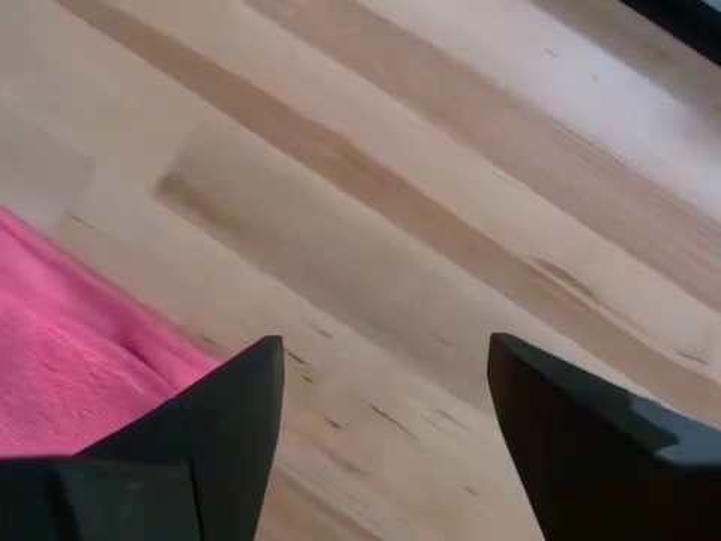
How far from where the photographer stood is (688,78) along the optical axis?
0.221 meters

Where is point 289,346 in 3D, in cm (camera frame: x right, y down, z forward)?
(-2.7, 2.9, 18.5)

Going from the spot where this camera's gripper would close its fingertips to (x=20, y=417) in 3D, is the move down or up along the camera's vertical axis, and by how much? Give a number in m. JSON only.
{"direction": "down", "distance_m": 0.034}

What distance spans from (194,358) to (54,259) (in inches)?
2.55

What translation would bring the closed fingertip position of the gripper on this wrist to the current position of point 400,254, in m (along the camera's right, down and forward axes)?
(0.009, -0.025, 0.086)

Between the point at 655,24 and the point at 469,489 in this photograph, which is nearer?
the point at 469,489

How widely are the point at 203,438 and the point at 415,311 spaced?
13.7 cm

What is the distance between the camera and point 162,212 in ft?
0.610

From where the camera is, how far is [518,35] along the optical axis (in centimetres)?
21.4

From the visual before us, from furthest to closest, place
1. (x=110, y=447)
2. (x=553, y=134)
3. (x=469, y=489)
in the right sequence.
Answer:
(x=553, y=134) > (x=469, y=489) > (x=110, y=447)

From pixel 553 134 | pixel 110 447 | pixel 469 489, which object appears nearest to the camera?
pixel 110 447

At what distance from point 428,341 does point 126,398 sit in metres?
0.115

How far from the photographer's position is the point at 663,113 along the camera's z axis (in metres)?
0.217

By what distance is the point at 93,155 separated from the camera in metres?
0.186

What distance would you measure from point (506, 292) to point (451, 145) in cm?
6.5

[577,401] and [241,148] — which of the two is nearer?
[577,401]

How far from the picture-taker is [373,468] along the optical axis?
0.600 ft

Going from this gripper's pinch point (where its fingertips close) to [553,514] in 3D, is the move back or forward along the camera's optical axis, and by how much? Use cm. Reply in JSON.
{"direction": "back", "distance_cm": 2.9}

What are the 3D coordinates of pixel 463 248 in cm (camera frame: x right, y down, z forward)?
(4.1, -0.9, 19.8)

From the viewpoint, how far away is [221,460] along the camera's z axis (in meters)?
0.066

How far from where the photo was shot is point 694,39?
22.3cm

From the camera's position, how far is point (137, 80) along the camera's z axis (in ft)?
0.628

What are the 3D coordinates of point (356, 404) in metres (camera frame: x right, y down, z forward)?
(-0.002, 0.051, 0.185)

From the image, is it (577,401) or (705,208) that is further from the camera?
(705,208)

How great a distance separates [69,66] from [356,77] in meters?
0.115

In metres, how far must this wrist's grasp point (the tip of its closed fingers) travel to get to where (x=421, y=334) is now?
0.084

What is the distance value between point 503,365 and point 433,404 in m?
0.098
